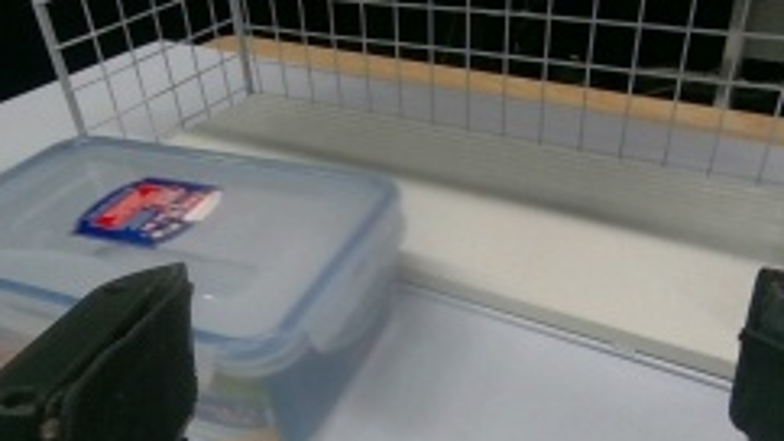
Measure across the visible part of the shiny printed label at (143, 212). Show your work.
Physical size ≈ 5.5 cm
Edges: (85, 212), (208, 212)
Size in the image = 208 - 85 = 123 px
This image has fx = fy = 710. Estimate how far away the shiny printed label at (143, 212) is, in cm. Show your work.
Depth = focal length · physical size / size in the image = 710 · 5.5 / 123 = 31.7 cm
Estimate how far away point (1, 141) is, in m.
0.533
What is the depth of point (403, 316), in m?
0.338
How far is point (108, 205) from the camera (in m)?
0.305
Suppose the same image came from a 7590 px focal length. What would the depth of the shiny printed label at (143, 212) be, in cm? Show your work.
Depth = focal length · physical size / size in the image = 7590 · 5.5 / 123 = 339.4 cm
